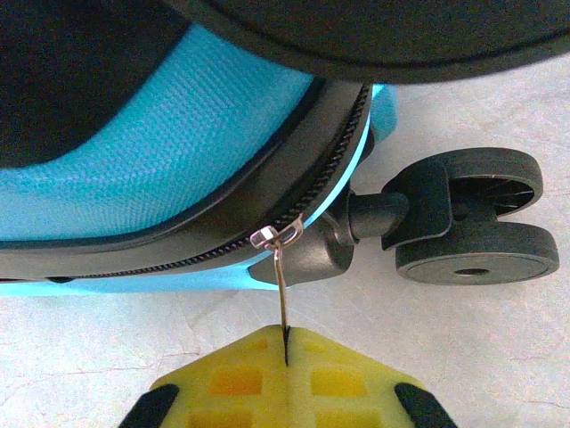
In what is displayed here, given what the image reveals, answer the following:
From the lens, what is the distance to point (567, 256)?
0.501 feet

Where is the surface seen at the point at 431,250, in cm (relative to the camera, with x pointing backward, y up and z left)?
(-12.3, -1.2, -5.3)

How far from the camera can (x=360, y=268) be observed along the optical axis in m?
0.19

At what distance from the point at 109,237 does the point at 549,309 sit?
6.81 inches

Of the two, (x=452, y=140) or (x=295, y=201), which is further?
(x=452, y=140)

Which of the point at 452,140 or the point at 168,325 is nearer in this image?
the point at 452,140

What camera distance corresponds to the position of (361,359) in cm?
7.2

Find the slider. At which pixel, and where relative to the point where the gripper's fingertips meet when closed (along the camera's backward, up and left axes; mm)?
(275, 236), offset (7, 30, 3)

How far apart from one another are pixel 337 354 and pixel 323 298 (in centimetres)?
11.6

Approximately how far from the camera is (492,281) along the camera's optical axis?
0.15 metres

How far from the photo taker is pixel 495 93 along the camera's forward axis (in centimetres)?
19.1

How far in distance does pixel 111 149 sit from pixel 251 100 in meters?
0.03

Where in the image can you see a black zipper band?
[205, 227]

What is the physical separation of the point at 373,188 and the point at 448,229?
3.37 inches

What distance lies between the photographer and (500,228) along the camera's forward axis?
0.393 ft

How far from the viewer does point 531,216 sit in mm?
164

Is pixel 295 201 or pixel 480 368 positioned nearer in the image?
pixel 295 201

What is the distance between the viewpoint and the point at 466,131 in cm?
19.0

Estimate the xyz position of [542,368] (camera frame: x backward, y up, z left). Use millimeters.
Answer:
(-143, -63, -108)
